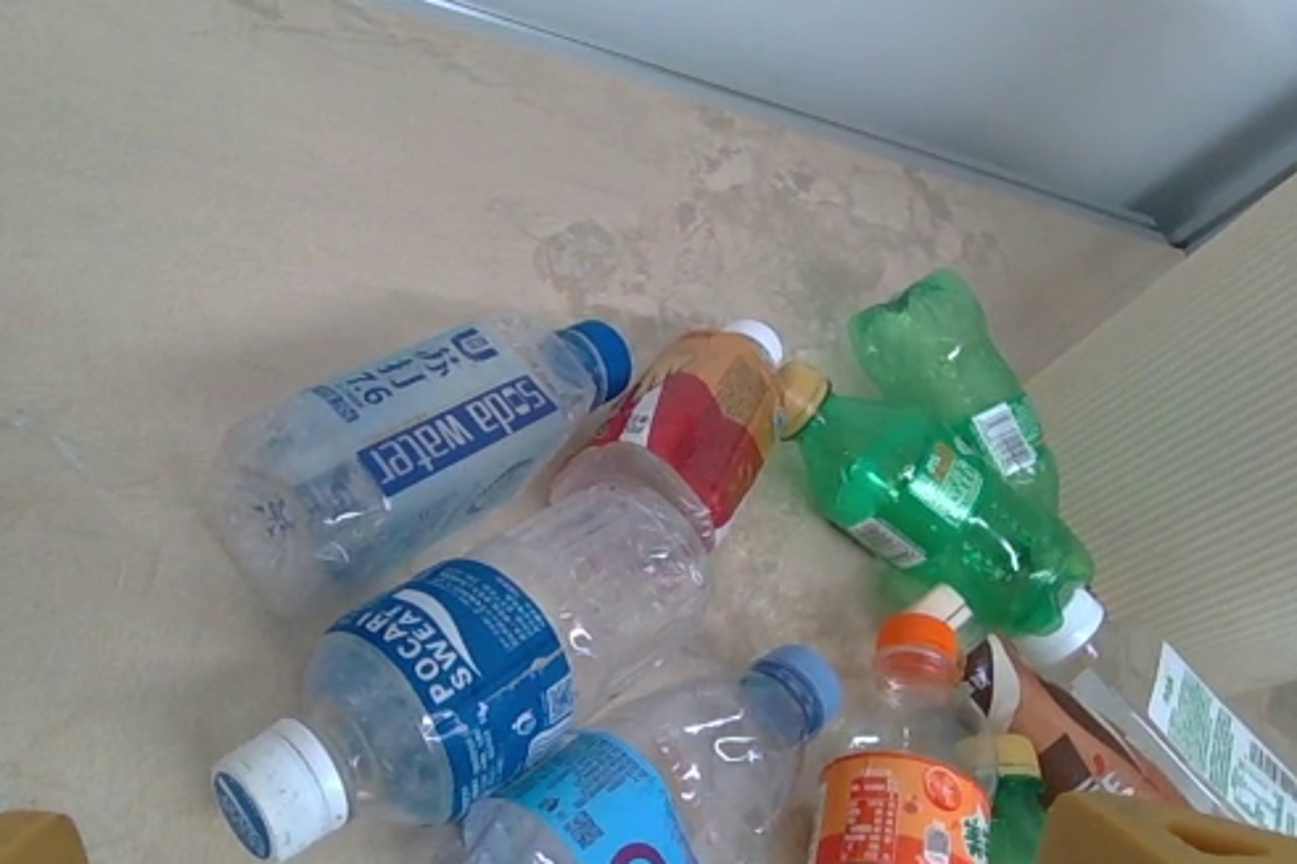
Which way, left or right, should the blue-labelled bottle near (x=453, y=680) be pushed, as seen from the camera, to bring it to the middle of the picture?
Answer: Right
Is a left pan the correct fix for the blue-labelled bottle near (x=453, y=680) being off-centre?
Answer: Yes
